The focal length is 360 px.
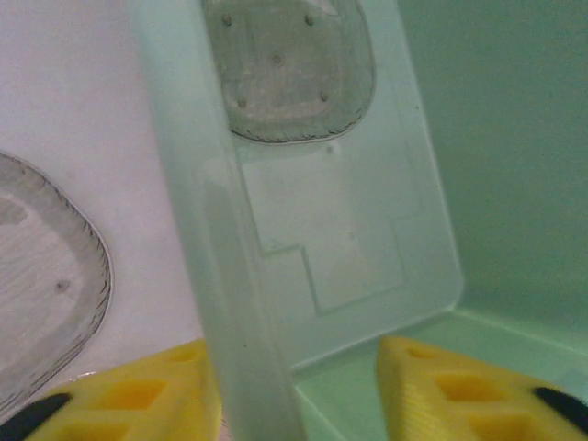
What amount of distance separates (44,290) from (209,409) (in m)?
0.20

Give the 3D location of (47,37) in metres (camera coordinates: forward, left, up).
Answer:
(0.230, 0.159, 0.117)

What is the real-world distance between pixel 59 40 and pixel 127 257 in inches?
5.79

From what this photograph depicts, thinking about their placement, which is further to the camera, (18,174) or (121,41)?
(121,41)

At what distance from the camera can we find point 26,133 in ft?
0.73

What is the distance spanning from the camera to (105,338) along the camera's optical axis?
228 millimetres

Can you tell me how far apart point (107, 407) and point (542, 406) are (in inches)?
2.88

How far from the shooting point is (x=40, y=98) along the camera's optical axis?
226 mm

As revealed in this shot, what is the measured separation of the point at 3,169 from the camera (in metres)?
0.22

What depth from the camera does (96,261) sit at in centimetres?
23.0

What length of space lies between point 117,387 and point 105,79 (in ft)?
0.76

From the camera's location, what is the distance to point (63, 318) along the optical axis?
0.726 ft

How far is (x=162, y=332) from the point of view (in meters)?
0.24

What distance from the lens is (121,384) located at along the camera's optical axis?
6.9 centimetres

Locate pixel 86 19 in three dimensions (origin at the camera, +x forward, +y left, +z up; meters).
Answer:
(0.238, 0.138, 0.133)

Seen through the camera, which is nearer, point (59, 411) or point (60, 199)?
point (59, 411)

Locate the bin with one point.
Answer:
(344, 207)
